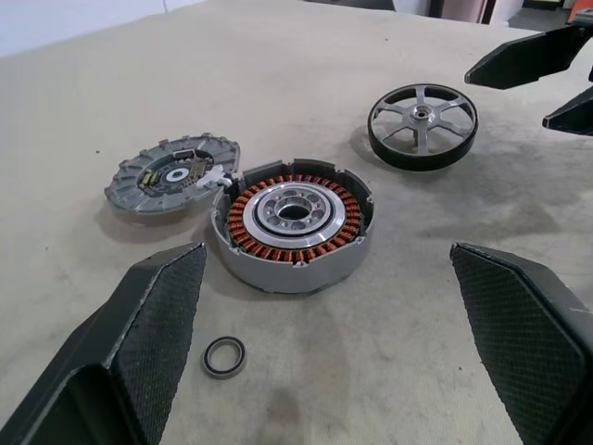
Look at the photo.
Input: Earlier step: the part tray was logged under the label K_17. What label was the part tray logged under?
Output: K_17
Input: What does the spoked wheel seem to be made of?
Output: It seems to be made of metal, with a black rim.
Input: quick check: the point at 384,121 or the housing at 294,222 closer to cam? Use a full sentence.
Output: Weighing the point at 384,121 against the housing at 294,222 for camera distance, the nearer is the housing at 294,222.
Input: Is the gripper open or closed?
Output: The gripper is open.
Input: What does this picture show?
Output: Several round mechanical parts, including one with a ring of copper windings, lie spread out on a pale surface with dark gripper fingers at the edges.
Input: Does the point at 196,183 sit beyond the 20 in mark from the camera? Yes or no?
Output: no
